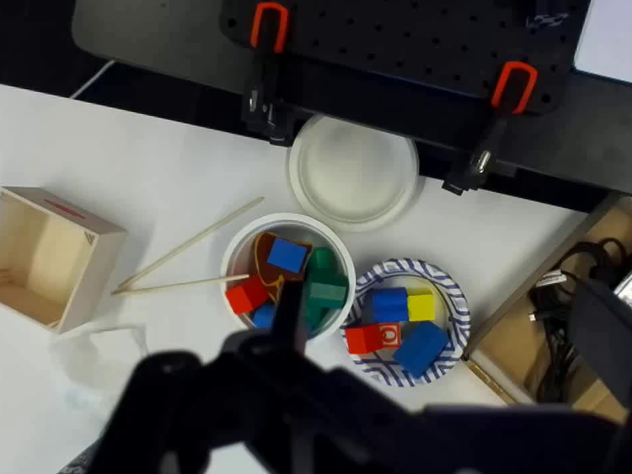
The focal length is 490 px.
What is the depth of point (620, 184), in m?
0.43
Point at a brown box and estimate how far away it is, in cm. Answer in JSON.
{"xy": [515, 329], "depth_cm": 59.2}
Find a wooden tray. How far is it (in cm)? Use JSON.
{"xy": [45, 262], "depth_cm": 64.5}
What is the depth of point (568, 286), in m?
0.58
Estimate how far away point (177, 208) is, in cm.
62.6
